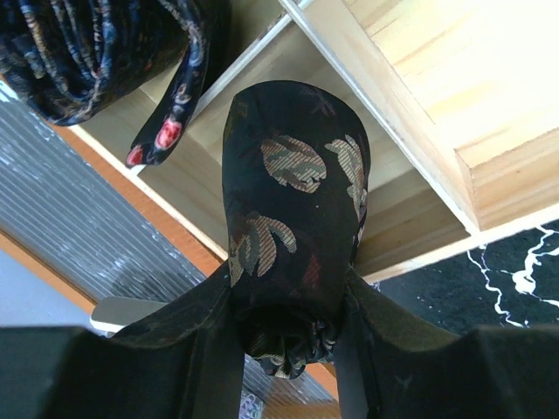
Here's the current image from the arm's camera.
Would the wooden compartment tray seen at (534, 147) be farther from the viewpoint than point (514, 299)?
No.

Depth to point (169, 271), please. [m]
About 0.303 m.

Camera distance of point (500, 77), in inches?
About 5.8 in.

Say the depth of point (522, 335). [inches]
About 1.3 in.

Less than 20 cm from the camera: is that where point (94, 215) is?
No.

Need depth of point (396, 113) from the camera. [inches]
About 5.3 in.

